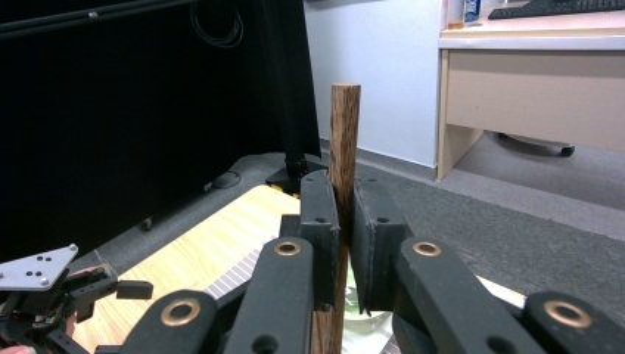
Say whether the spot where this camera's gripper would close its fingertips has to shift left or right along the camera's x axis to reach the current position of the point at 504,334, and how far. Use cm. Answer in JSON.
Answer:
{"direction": "right", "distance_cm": 2.1}

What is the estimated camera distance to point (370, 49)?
1591 millimetres

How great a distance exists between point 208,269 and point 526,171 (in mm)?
1644

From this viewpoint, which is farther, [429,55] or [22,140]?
[429,55]

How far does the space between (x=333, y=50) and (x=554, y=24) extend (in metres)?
0.98

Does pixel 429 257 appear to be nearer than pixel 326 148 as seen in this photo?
Yes

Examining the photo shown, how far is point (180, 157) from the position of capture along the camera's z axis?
164.3 cm

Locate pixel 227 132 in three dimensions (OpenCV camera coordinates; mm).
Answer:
(-474, -252, 1810)

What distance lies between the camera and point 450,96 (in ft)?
4.72

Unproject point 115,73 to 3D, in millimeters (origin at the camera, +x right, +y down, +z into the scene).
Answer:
(-783, -414, 1271)

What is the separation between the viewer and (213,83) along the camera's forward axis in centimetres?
162.3

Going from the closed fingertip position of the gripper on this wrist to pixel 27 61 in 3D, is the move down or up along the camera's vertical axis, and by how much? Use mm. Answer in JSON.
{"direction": "up", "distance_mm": 391}

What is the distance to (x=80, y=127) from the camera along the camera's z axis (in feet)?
4.09

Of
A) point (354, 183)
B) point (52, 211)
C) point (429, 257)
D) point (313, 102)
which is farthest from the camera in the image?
point (313, 102)

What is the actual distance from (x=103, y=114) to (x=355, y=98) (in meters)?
1.50

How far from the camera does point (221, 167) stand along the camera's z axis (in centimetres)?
187.1

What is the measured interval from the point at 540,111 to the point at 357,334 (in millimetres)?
1222

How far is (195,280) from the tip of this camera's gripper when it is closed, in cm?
54.2

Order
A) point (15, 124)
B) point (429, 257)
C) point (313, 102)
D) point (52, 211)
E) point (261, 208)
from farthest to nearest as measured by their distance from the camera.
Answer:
point (313, 102) > point (52, 211) > point (15, 124) > point (261, 208) > point (429, 257)

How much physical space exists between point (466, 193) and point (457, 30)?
0.74 meters

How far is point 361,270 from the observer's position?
8.4 centimetres

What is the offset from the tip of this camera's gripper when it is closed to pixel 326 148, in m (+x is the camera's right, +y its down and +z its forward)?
(0.091, -0.199, 2.068)

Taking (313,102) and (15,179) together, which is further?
(313,102)

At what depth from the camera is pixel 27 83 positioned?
1.08 metres

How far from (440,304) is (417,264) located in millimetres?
11

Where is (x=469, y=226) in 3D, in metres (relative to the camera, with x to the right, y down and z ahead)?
(0.677, 0.214, 1.369)

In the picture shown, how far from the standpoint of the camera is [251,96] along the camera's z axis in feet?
5.85
